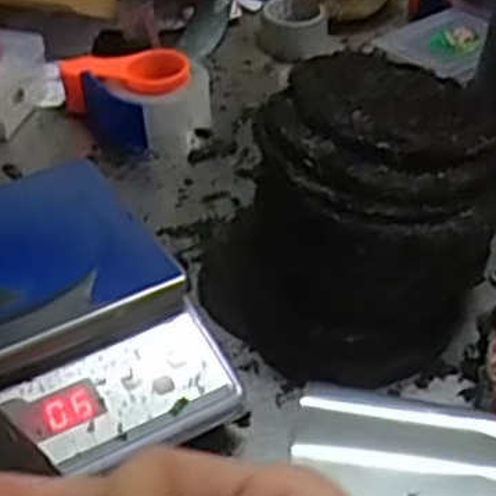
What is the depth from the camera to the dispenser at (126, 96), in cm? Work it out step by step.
Edges: (65, 101), (211, 101)
Real size parallel to the image plane ≈ 17.4 cm
Apparent size = 211 - 65 = 146 px
Focal length ≈ 900 px
Depth = focal length × real size / apparent size = 900 × 17.4 / 146 = 107.3 cm
